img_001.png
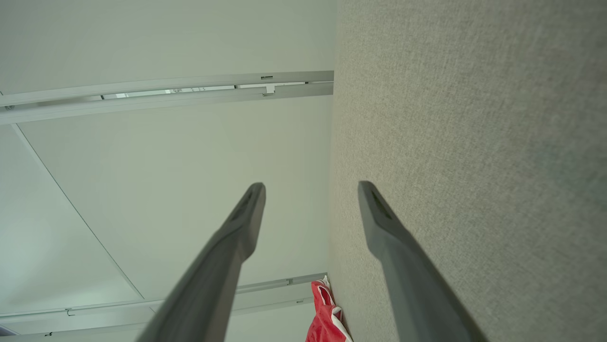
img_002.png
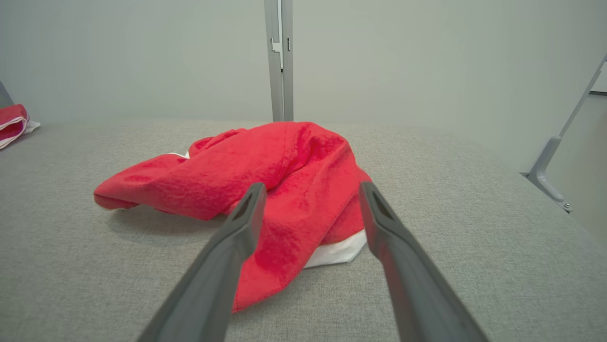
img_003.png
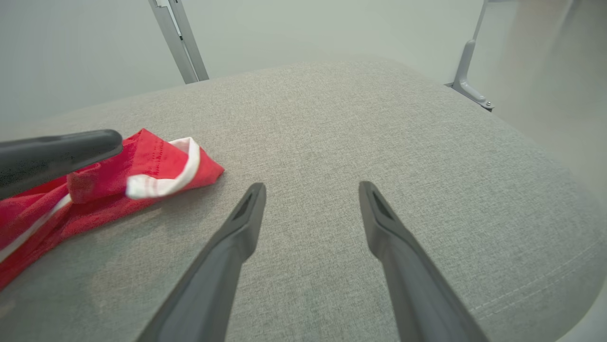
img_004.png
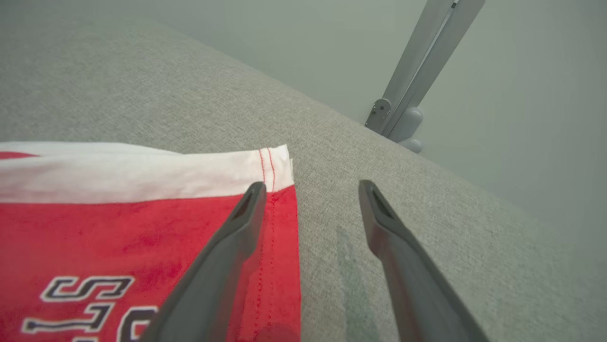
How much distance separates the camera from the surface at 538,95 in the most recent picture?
I'd estimate 13.7 in.
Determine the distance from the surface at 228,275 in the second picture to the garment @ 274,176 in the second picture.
It's about 6.9 in.
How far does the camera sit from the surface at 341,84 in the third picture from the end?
30.1 in.
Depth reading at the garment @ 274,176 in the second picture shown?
It's 9.5 in away.
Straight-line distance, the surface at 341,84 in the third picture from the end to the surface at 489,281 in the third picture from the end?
Best guess: 26.7 in.
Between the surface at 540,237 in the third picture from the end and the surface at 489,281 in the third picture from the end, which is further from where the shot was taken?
That would be the surface at 540,237 in the third picture from the end.
